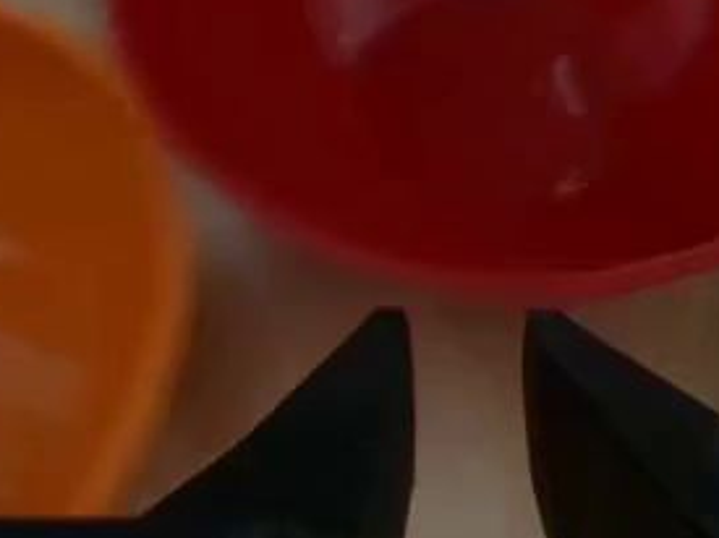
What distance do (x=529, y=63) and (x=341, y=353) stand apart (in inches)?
9.74

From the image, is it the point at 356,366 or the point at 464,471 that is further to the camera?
the point at 464,471

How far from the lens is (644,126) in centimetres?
29.7

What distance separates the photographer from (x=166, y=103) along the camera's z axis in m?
0.239

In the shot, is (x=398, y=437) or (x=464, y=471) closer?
(x=398, y=437)

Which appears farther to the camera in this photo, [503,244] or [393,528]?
[503,244]

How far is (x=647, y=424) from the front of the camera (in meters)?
0.073

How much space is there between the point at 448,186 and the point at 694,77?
9.6 centimetres

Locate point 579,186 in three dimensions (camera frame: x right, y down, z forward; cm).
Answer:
(7.7, -2.9, 29.5)

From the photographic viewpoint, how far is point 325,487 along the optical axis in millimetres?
63

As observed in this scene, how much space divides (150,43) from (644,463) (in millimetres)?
220

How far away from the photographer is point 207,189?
33.9 centimetres

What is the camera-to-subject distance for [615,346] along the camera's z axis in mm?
303

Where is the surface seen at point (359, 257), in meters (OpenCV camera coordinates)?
(0.000, -0.003, 0.204)

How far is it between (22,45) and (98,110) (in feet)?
0.127

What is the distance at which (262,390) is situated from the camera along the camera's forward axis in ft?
1.006

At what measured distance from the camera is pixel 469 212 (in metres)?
0.294
